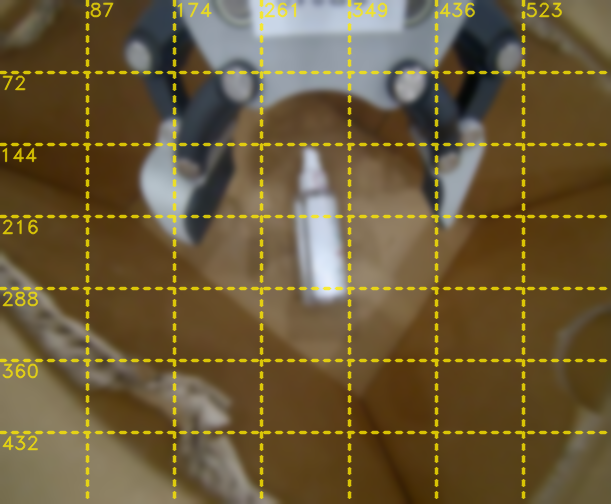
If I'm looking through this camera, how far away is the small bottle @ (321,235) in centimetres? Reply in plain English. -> The estimated depth of the small bottle @ (321,235) from the camera is 19.2 cm.
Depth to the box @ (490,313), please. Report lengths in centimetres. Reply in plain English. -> Looking through the camera, the box @ (490,313) is about 15.3 cm away.
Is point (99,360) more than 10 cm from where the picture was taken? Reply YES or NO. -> NO
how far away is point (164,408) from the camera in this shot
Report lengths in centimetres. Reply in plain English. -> Point (164,408) lies at roughly 7.1 cm from the camera.
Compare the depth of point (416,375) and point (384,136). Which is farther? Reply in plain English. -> Of the two, point (416,375) and point (384,136), the farther is point (384,136).
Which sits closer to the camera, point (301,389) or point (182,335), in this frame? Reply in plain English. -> Point (301,389) and point (182,335) differ in depth, and the closer of them is point (182,335).
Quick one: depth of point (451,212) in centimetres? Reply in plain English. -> The camera is separated from point (451,212) by 10.0 cm.
